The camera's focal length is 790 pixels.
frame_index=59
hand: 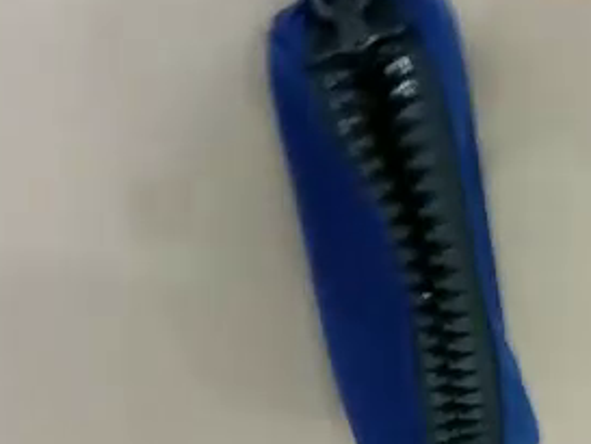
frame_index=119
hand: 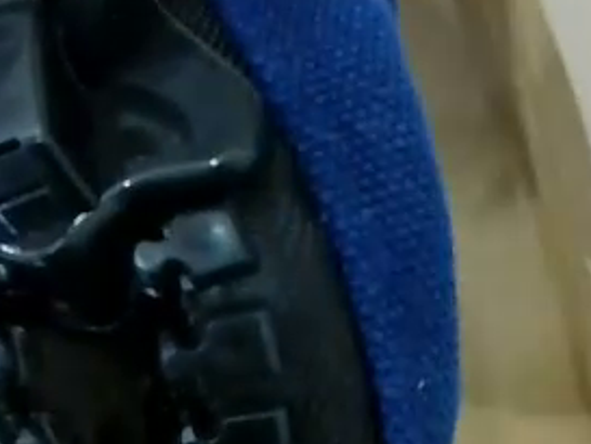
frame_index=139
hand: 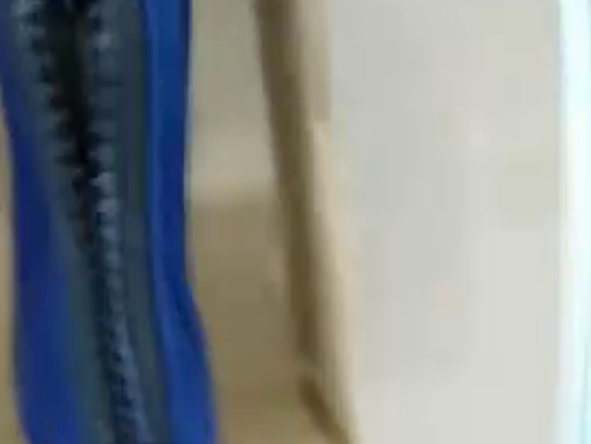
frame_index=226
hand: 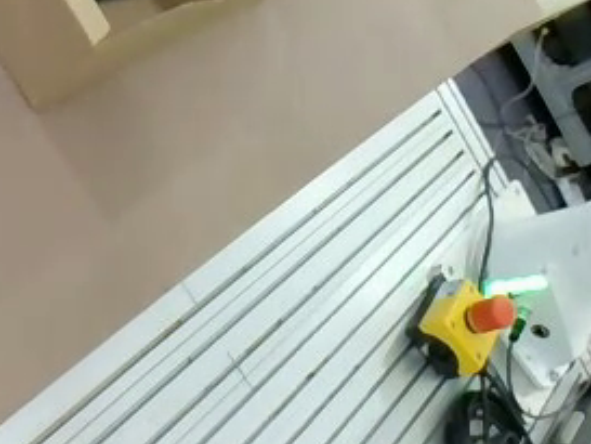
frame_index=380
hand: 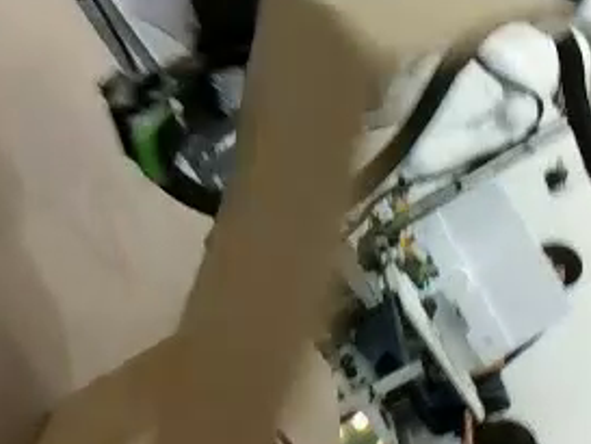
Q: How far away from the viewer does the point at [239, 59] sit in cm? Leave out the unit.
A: 38.5
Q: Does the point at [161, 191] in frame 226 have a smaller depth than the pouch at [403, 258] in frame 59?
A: No.
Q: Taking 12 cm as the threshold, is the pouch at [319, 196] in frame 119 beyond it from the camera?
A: No.
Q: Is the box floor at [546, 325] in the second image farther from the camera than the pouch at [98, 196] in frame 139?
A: Yes.
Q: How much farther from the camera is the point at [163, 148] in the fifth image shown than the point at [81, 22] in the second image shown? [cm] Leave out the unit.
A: 30.9
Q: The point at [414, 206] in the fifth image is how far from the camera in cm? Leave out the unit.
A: 288.7
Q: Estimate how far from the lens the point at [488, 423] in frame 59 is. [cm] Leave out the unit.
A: 27.7
